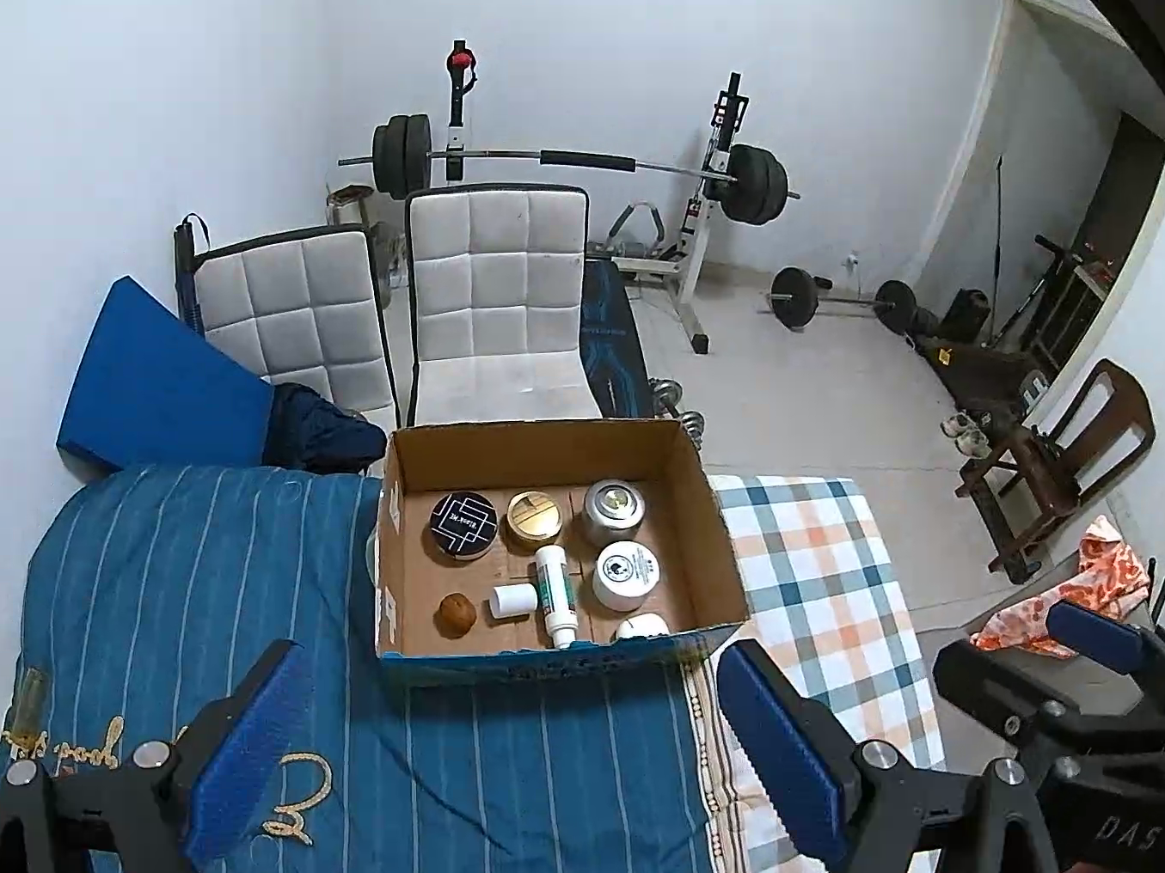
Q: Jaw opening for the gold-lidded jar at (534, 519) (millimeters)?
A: ~62 mm
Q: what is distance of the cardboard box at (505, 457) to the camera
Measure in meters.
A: ~0.589 m
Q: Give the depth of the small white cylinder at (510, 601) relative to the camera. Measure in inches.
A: ~20.4 in
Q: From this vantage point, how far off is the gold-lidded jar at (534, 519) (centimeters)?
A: ~58.1 cm
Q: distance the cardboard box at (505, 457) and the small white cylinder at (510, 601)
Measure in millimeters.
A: ~163 mm
